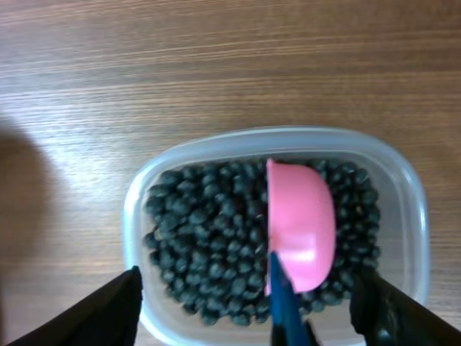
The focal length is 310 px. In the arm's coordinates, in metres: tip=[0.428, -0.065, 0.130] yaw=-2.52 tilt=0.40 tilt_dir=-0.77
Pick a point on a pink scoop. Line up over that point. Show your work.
Pink scoop: pixel (303, 216)
Going straight down, the gripper lands at: (262, 228)
Offset right in the image ~ 0.021 m
Offset up in the image ~ 0.009 m
Image right, in the arm's axes = (cos(yaw), sin(yaw)) = (cos(-2.52), sin(-2.52)) = (-0.813, -0.582)
Image up, in the arm's axes = (-sin(yaw), cos(yaw)) = (0.582, -0.813)
Move = offset right * image right + offset up * image up = 0.021 * (-0.813, -0.582) + 0.009 * (0.582, -0.813) = (-0.012, -0.020) m
New position = tip + move = (0.428, -0.065) + (-0.012, -0.020) = (0.416, -0.085) m
Length of the move = sqrt((-0.012)**2 + (-0.020)**2) = 0.023 m
Lined up before the move (within 0.02 m)? 0.023 >= 0.02, so no
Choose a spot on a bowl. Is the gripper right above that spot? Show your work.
Bowl: pixel (296, 142)
Going straight down, the gripper lands at: (262, 228)
Offset right in the image ~ 0.018 m
Offset up in the image ~ 0.047 m
Image right, in the arm's axes = (cos(yaw), sin(yaw)) = (cos(-2.52), sin(-2.52)) = (-0.813, -0.582)
Image up, in the arm's axes = (-sin(yaw), cos(yaw)) = (0.582, -0.813)
Move = offset right * image right + offset up * image up = 0.018 * (-0.813, -0.582) + 0.047 * (0.582, -0.813) = (0.013, -0.049) m
New position = tip + move = (0.428, -0.065) + (0.013, -0.049) = (0.441, -0.114) m
Length of the move = sqrt(0.013**2 + (-0.049)**2) = 0.051 m
Lined up (within 0.02 m)? 0.051 >= 0.02, so no
